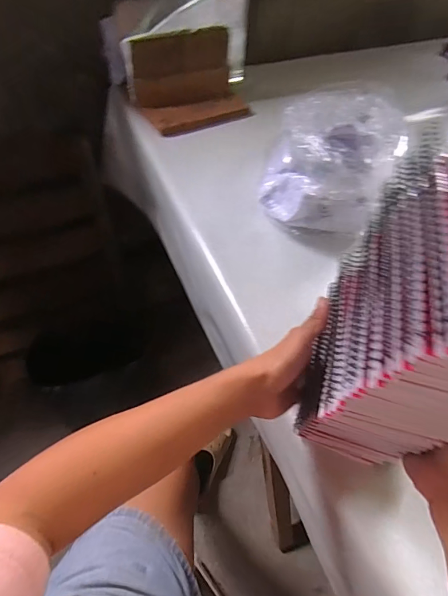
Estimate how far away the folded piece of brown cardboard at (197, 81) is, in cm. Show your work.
Endpoints: (129, 94), (229, 66)
True size ~ 20.4 cm
Size in pixels = sqrt((229 - 129)**2 + (94 - 66)**2) = 104 px
Focal length ~ 380 px
Distance = focal length * true size / size in pixels = 380 * 20.4 / 104 = 74.5 cm
